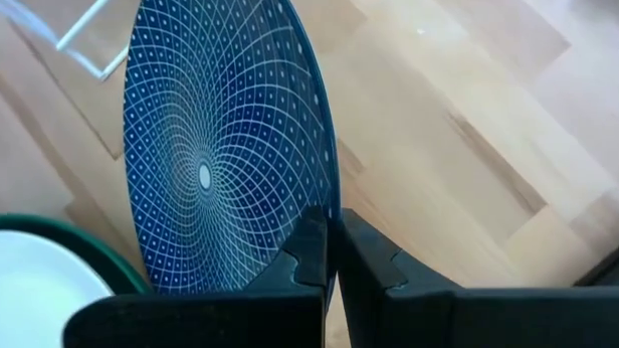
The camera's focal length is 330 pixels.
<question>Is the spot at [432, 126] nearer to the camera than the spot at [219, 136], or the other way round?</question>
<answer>It looks like the spot at [219, 136] is nearer.</answer>
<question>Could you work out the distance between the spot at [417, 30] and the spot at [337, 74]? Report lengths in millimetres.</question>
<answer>Approximately 66 millimeters.</answer>
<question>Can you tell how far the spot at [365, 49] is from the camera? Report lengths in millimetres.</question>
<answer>The camera is 236 millimeters from the spot at [365, 49].</answer>
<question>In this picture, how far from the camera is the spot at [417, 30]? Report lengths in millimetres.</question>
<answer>About 233 millimeters from the camera.</answer>
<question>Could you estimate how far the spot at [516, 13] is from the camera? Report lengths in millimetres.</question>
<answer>Roughly 226 millimeters.</answer>
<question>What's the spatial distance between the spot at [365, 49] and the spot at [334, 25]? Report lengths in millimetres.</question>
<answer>Somewhere around 30 millimeters.</answer>
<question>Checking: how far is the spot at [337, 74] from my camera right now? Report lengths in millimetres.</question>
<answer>It's about 237 millimeters away.</answer>
